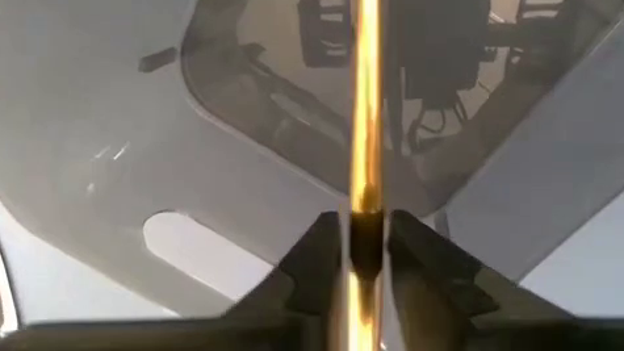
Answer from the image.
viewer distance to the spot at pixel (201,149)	19 cm.
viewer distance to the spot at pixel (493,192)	17 cm.
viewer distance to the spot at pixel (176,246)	22 cm.
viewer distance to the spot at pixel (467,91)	15 cm.
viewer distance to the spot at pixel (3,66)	20 cm.
